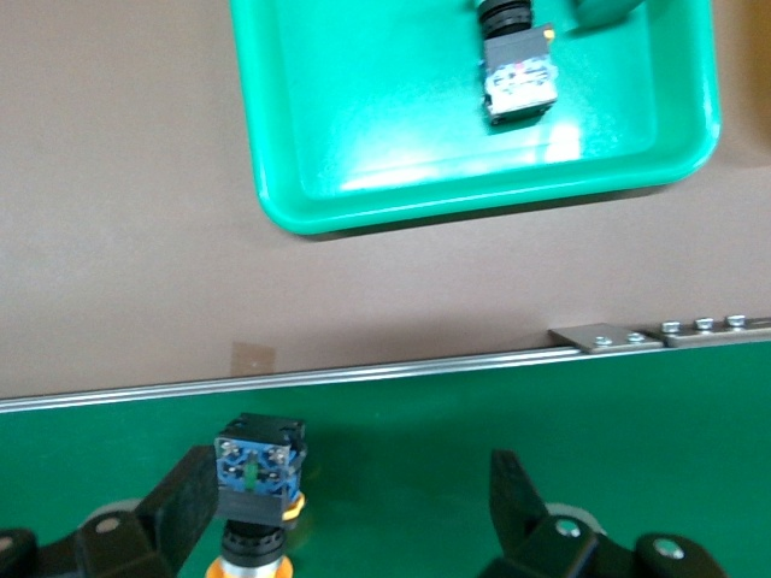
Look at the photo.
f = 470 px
Along the tool axis, the green tray seen at (370, 131) sits beyond the tool tip by fourteen centimetres.
To line the gripper up with the green tray seen at (370, 131), it should move zero centimetres right and fourteen centimetres up.
